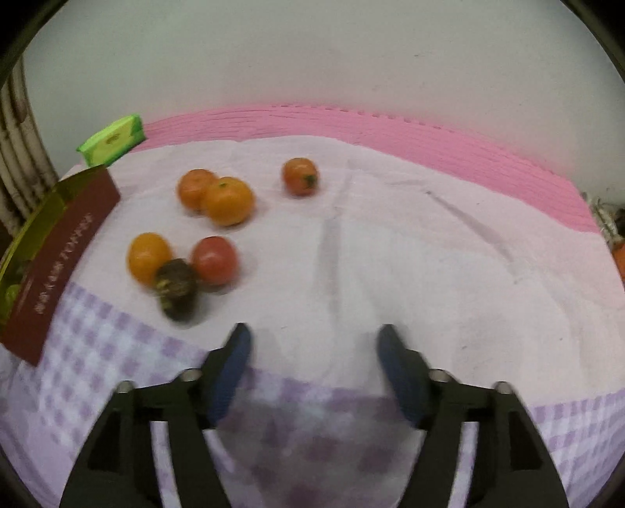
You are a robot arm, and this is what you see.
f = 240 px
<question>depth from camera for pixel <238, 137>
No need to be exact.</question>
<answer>Its depth is about 28cm.</answer>
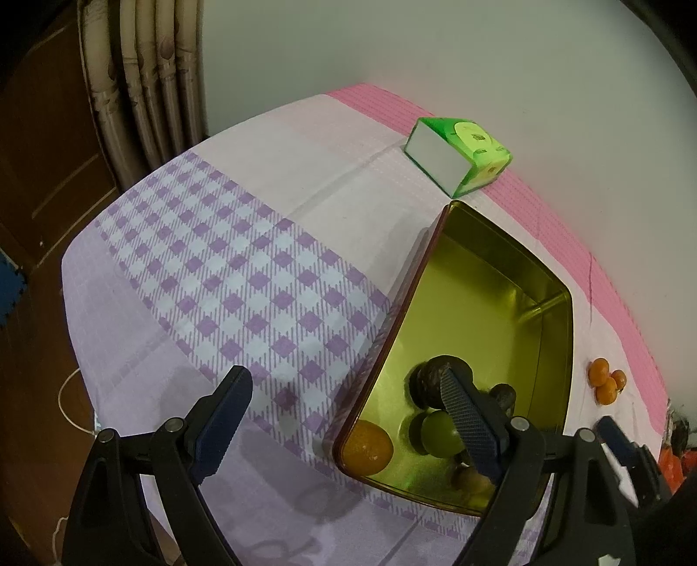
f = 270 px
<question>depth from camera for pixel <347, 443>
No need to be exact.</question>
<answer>Its depth is about 13cm.</answer>
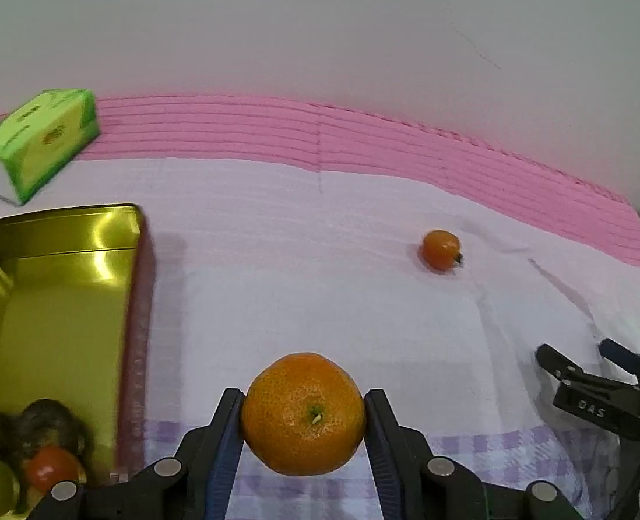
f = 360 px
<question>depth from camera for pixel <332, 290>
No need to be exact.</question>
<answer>Its depth is about 26cm.</answer>
